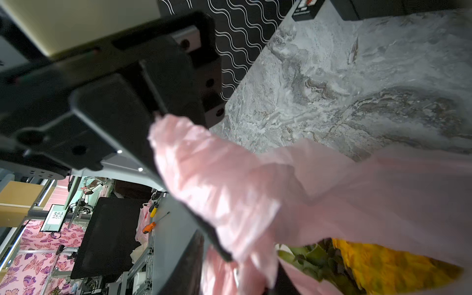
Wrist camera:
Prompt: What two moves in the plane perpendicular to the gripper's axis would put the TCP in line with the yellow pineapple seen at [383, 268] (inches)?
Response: right by 5.6 / down by 3.0

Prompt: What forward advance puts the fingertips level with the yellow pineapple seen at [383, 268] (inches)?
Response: 1.1

